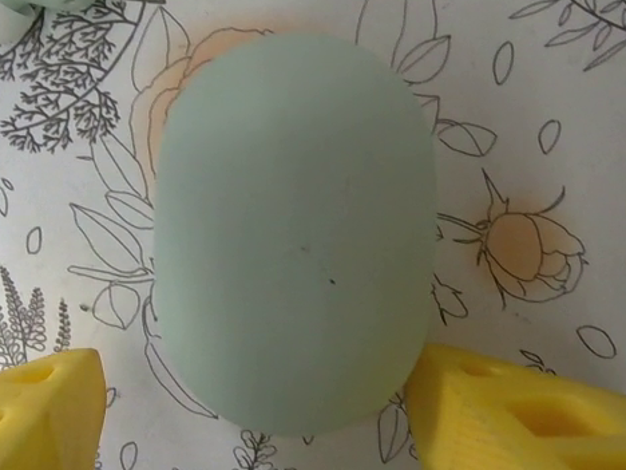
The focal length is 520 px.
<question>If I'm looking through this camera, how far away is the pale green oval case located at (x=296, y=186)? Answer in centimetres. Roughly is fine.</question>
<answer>Roughly 7 cm</answer>
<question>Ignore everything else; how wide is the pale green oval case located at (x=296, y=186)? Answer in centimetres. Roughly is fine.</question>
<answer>Roughly 4 cm</answer>
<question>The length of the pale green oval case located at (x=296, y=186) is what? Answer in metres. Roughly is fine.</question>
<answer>Roughly 0.06 m</answer>
